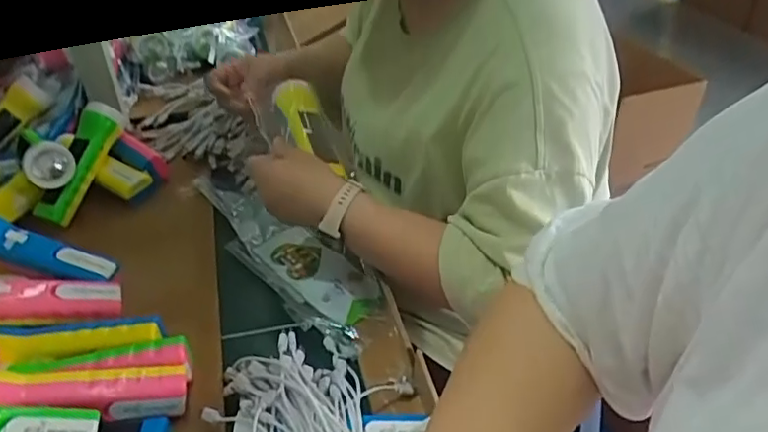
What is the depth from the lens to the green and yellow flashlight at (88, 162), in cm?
76.3
